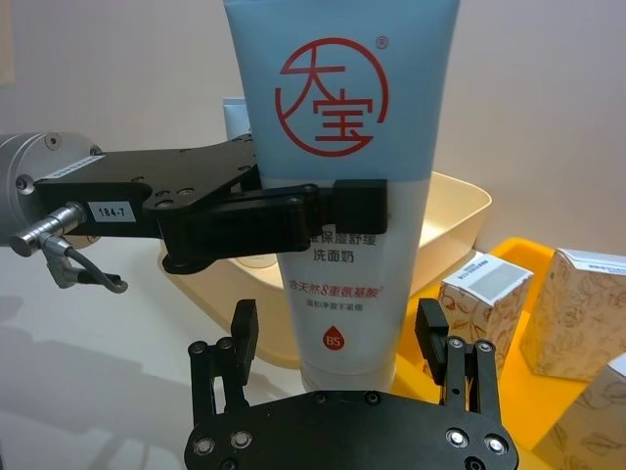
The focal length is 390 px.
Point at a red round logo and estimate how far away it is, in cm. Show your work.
Position in the image: (344, 113)
Endpoints: (331, 37), (331, 156)
Apparent size = 156 − 37 = 119 px
Real size ≈ 3.5 cm
Distance = focal length × real size / apparent size = 390 × 3.5 / 119 = 11.5 cm
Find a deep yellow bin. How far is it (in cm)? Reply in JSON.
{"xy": [533, 400], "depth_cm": 29.1}
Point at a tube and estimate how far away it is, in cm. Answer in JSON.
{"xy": [342, 77], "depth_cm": 11.2}
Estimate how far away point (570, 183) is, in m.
0.408
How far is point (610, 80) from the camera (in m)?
0.360
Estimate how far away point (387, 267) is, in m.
0.145
